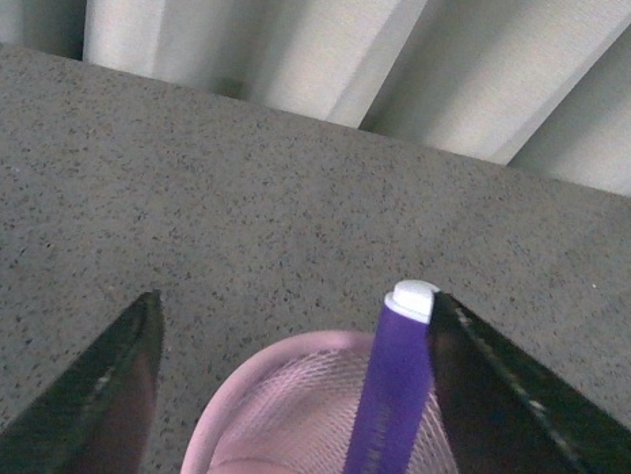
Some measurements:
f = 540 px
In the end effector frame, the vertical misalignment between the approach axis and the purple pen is 2.1 cm down.
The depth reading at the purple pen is 11.2 cm.
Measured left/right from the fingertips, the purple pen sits 2.4 cm to the right.
